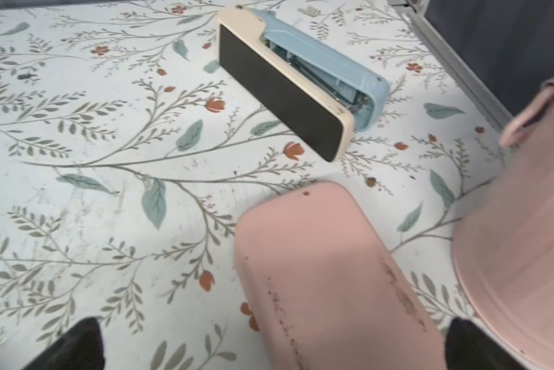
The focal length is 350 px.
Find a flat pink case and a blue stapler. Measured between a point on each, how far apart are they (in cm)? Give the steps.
Flat pink case: pixel (336, 291), depth ≈ 16.0 cm
Blue stapler: pixel (297, 81), depth ≈ 24.4 cm
Gap across the image ≈ 10.3 cm
Depth gap = 24.4 - 16.0 = 8.4 cm
Total distance = √(gap across the image² + depth gap²) = √(10.3² + 8.4²) = 13.3 cm
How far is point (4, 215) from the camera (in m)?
0.21
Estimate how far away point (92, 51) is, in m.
0.32
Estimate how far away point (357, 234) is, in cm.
17.9
